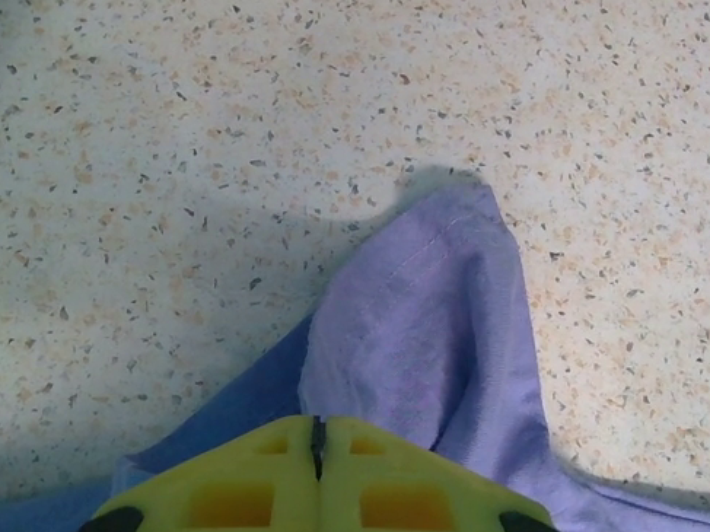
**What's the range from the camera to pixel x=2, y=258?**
16.5 centimeters

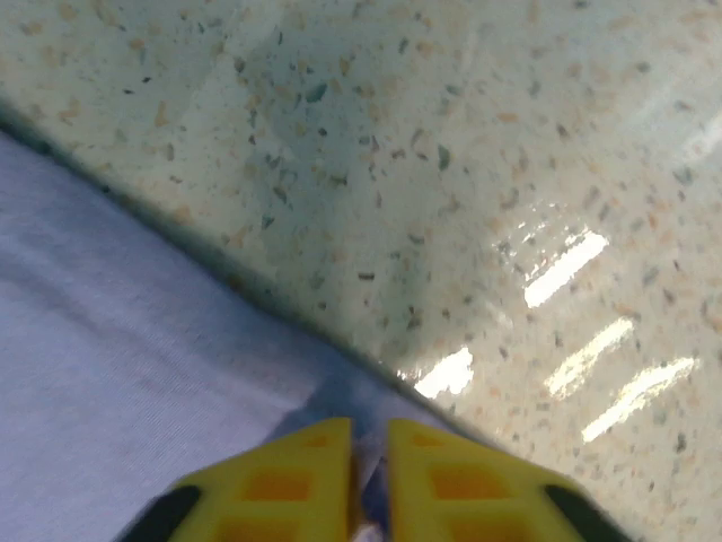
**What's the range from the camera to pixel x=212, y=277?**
9.2 centimeters

